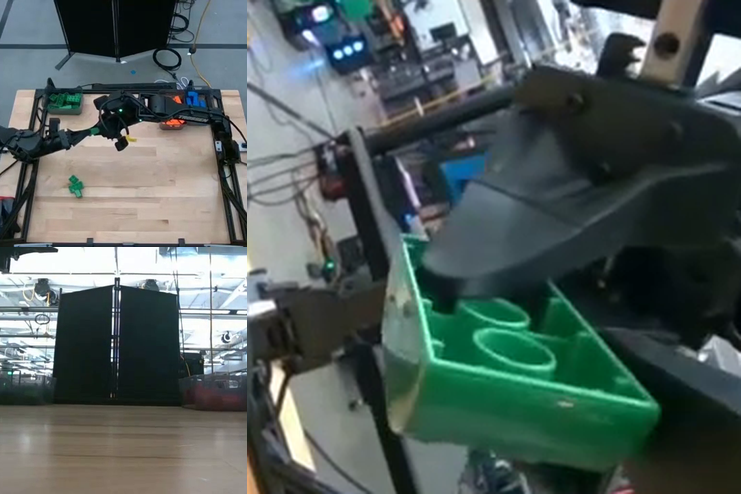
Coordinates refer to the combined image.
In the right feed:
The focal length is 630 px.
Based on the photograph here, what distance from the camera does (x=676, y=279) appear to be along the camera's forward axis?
0.182 meters

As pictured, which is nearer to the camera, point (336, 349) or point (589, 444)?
point (589, 444)

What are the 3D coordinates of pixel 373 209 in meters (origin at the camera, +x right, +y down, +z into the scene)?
(-0.242, -0.075, 1.229)

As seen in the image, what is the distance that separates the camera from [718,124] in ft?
0.492

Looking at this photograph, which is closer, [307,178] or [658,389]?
[658,389]

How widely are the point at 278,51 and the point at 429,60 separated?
47.69 inches

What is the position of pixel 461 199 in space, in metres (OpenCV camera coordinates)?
(-0.008, -0.010, 0.141)

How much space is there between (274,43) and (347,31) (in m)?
0.686

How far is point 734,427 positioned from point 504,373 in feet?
0.088

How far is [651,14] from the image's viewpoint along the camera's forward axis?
0.172m

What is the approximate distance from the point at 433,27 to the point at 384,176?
3.972 metres

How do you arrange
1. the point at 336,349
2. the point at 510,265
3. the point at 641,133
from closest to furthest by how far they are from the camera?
1. the point at 510,265
2. the point at 641,133
3. the point at 336,349

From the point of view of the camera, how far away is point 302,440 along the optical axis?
80.2 centimetres

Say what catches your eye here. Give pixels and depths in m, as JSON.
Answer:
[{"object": "glossy green studded plastic brick", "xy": [514, 365], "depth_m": 0.091}]

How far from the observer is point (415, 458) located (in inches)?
47.44

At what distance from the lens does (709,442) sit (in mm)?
82

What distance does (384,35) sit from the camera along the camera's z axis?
4995 mm

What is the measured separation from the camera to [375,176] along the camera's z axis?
1.258m
